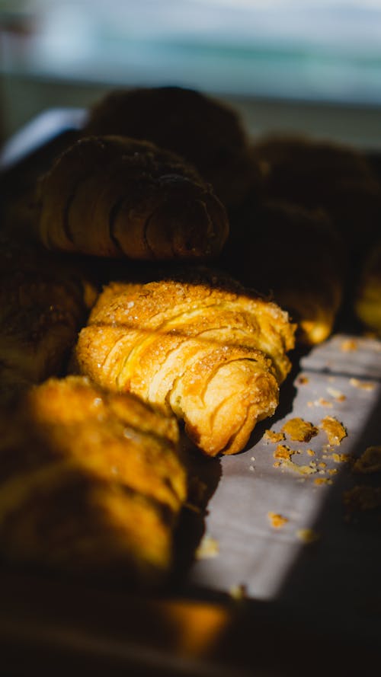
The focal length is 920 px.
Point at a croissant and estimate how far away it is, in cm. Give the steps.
Location: (190, 353)
Edges: (90, 317), (279, 384)
Size in pixels = √((279 − 90)² + (384 − 317)²) = 201 px
Real size ≈ 10.0 cm
Distance from the camera = focal length × real size ÷ size in pixels = 920 × 10.0 ÷ 201 = 45.8 cm
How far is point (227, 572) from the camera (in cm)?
39.8
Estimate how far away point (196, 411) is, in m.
0.448
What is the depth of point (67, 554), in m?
0.364
